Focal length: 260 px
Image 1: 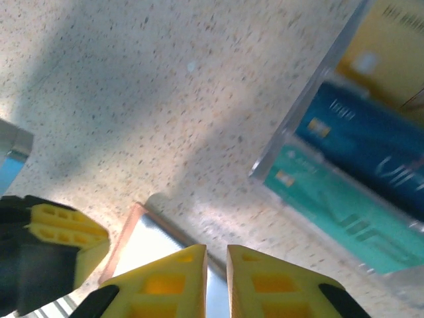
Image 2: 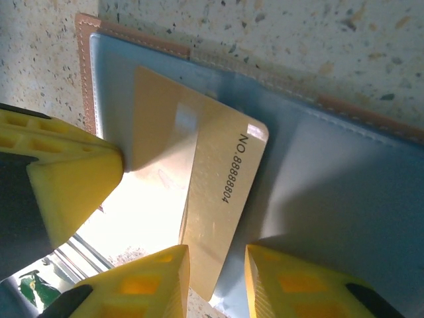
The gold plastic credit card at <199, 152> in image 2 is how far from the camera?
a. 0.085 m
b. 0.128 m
a.
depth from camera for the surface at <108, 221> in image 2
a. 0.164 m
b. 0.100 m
a.
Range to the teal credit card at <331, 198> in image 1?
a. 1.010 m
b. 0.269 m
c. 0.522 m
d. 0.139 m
d.
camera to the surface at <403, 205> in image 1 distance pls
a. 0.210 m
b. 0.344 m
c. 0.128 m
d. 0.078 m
c.
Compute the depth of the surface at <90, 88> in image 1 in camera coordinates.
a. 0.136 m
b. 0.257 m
b.
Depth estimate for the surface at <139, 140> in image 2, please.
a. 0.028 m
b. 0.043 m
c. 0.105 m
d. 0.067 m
c.
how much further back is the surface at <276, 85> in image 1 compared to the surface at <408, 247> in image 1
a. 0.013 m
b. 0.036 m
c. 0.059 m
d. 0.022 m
c.
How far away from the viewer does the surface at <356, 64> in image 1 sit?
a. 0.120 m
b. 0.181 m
a.
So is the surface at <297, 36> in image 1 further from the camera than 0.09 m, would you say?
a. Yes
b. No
a.
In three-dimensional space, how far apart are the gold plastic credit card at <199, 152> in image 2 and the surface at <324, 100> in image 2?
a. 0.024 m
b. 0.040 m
b.
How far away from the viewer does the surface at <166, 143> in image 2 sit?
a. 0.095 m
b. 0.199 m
a.
